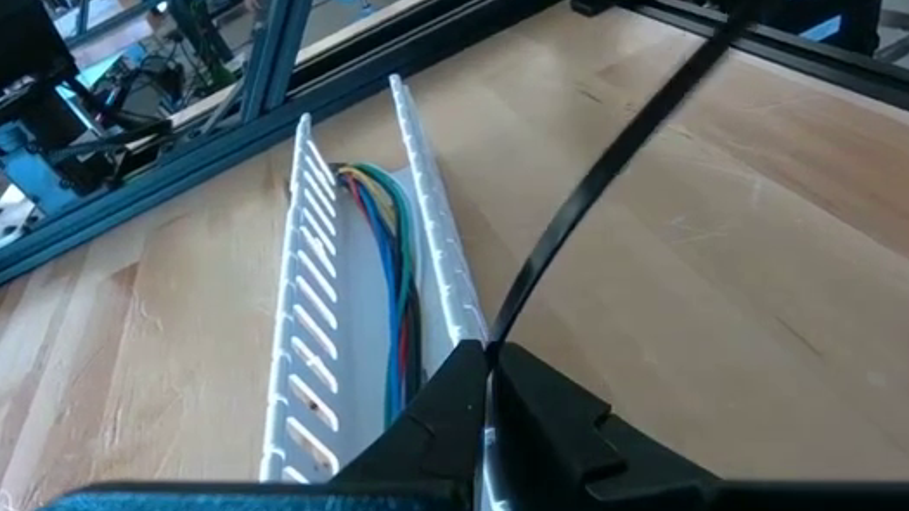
Projected onto the approach axis, the distance from the fingertips to the slotted white channel at <329, 317> comes to 9.8 cm.
With respect to the fingers, the slotted white channel at <329, 317> is located on the left.
